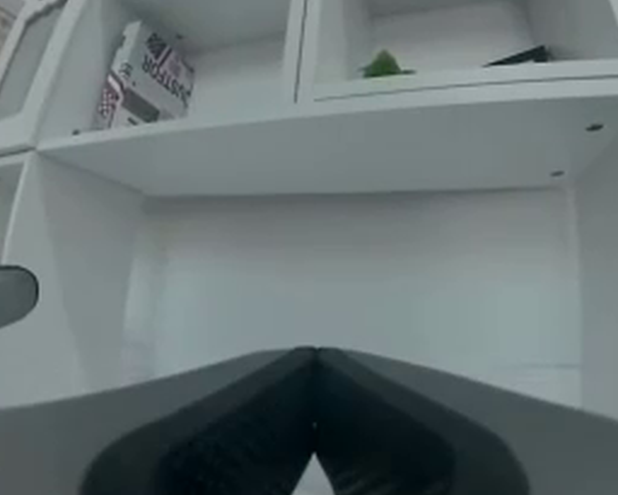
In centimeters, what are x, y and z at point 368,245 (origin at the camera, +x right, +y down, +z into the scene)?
(8.6, -0.2, 53.0)

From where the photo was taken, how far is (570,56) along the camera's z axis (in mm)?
295

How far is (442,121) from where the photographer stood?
26.4 cm

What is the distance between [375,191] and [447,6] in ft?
1.06

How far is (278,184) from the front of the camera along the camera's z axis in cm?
49.4

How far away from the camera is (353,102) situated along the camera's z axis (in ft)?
0.86

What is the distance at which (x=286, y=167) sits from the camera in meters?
0.41

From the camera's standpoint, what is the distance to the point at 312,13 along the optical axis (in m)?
0.29

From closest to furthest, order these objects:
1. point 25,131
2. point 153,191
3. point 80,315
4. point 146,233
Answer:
point 25,131
point 80,315
point 153,191
point 146,233

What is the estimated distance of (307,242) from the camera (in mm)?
572

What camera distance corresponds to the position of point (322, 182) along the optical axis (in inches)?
18.49

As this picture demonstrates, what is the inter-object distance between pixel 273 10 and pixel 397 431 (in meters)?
0.63

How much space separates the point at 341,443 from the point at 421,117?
23.4 centimetres

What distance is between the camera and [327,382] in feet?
0.34

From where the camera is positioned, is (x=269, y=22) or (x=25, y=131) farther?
(x=269, y=22)

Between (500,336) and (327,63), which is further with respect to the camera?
(500,336)

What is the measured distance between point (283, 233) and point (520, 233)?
35.3 centimetres

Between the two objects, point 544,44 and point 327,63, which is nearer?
point 327,63

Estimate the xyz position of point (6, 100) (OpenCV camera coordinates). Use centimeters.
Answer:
(-53.4, -23.2, 49.2)

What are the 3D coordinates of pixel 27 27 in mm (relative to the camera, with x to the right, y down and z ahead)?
(-559, -401, 521)

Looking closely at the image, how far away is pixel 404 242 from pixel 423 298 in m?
0.08

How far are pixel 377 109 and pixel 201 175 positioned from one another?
11.72 inches

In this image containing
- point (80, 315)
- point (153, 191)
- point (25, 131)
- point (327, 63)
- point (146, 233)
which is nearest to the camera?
point (327, 63)
